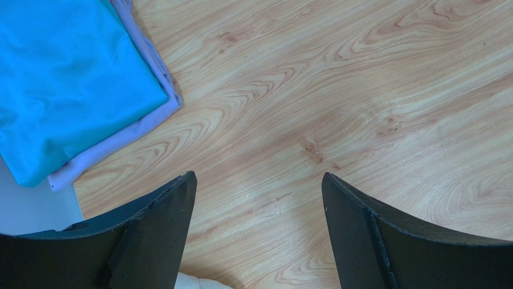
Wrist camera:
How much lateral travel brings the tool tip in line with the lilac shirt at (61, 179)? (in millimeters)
273 mm to the left

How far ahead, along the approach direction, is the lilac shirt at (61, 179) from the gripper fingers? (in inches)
about 4.3 in

